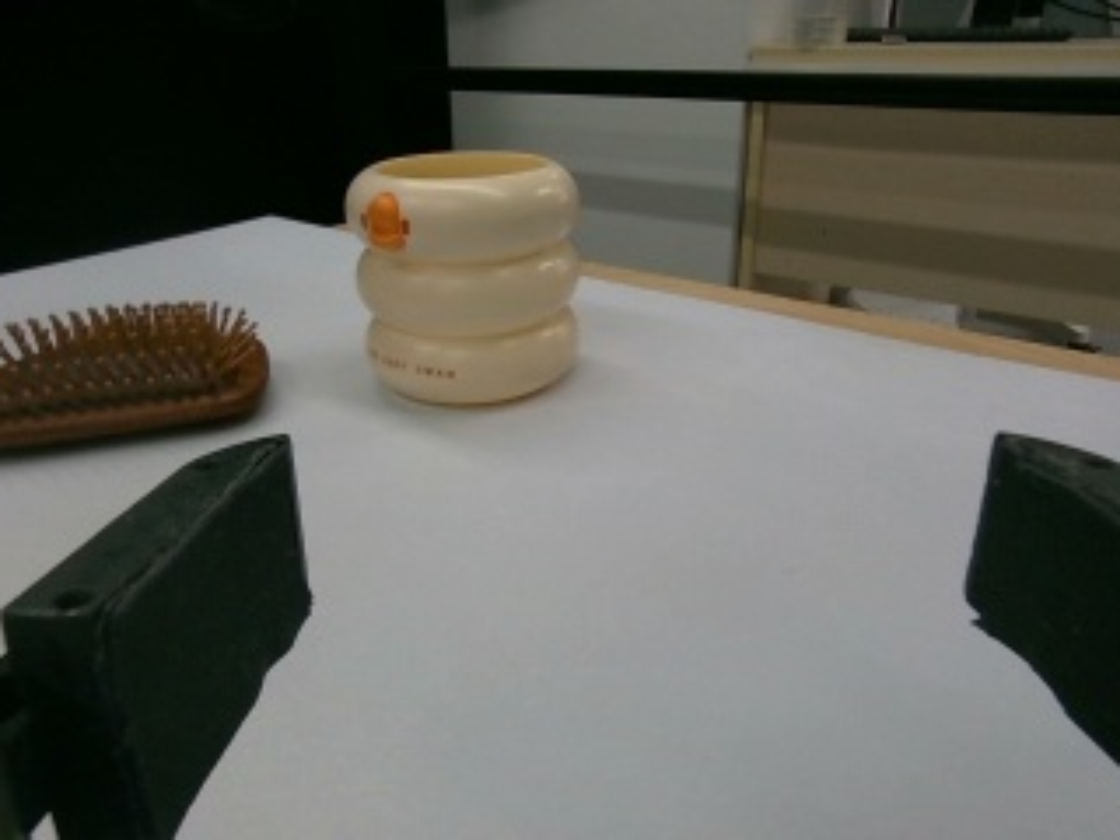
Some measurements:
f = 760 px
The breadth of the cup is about 10 centimeters.
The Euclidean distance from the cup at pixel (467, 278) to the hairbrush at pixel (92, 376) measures 17 centimeters.
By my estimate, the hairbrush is 33 centimeters from the camera.
